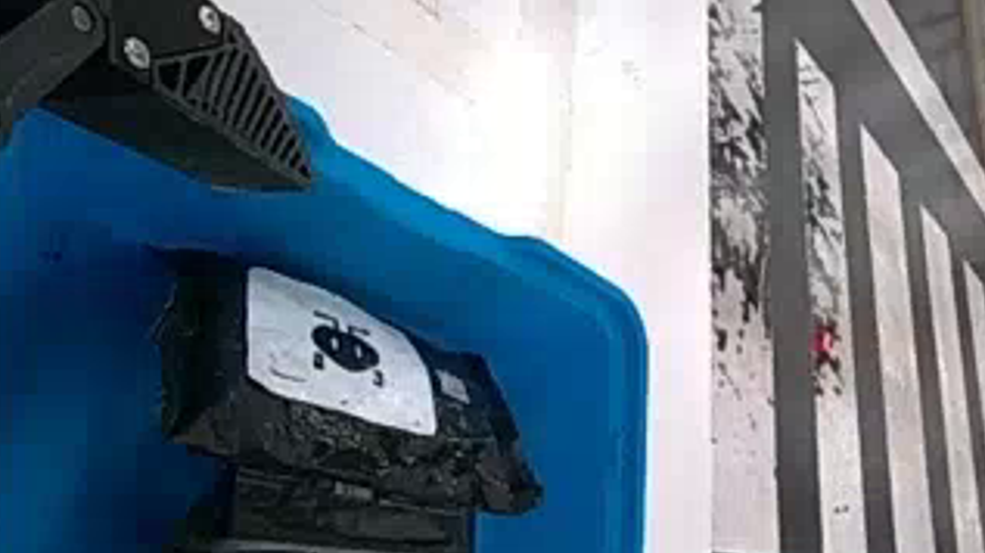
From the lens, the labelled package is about 8.9 in away.
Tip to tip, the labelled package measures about 5.1 in.
